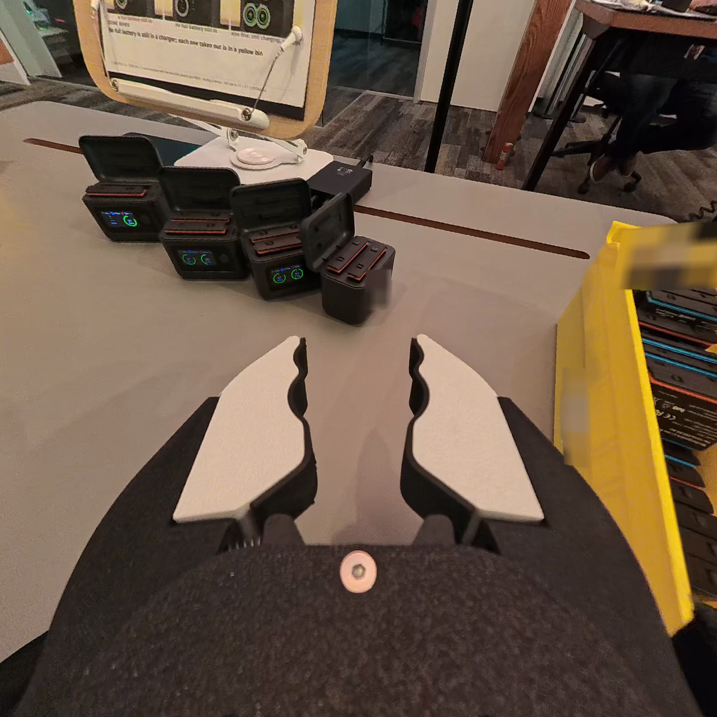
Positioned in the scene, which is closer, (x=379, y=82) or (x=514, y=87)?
(x=514, y=87)

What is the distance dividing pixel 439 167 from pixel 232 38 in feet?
7.414

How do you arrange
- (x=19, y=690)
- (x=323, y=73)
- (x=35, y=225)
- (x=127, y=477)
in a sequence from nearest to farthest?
(x=19, y=690), (x=127, y=477), (x=323, y=73), (x=35, y=225)

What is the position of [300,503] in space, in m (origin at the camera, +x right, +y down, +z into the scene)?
(-0.014, 0.036, 0.074)

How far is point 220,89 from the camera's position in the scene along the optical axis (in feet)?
1.148

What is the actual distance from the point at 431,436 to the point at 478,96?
4.185 metres

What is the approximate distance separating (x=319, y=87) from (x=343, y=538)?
425 millimetres

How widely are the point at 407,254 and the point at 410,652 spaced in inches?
14.97

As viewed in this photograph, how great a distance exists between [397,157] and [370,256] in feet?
8.058

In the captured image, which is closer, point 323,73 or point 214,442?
point 214,442

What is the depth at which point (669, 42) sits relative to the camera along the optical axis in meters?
1.040

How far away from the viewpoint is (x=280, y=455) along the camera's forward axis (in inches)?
2.90

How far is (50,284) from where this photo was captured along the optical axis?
31.2 cm

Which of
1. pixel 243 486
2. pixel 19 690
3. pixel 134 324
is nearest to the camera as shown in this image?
pixel 243 486

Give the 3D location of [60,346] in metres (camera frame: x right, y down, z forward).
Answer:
(-0.262, -0.010, 0.267)

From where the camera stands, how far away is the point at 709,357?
19.9cm

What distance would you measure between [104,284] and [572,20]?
176.67 inches

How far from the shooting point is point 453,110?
310.2 cm

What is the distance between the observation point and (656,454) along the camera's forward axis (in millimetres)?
126

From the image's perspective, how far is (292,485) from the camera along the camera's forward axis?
0.069 meters

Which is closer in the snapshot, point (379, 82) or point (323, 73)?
point (323, 73)

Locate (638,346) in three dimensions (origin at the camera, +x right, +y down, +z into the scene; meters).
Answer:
(0.152, -0.006, 0.164)

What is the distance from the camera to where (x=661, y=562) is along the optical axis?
0.349 feet
